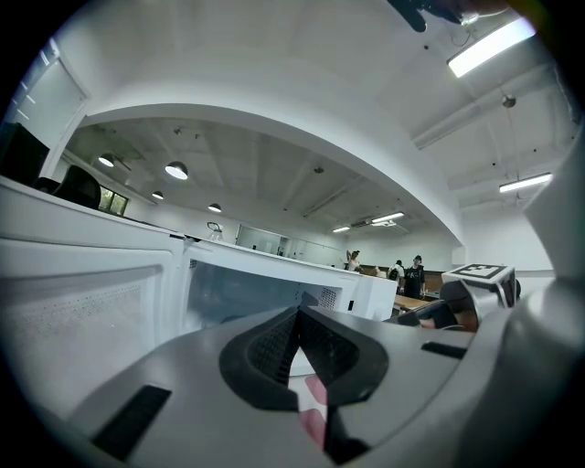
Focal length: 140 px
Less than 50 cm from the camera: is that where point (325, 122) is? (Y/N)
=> N
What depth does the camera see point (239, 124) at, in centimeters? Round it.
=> 108 cm
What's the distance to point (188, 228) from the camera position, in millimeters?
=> 4202 mm
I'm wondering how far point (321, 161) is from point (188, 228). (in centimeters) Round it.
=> 476 cm
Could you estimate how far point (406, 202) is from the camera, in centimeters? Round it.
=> 166 cm
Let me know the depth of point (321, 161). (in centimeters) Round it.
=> 259 cm
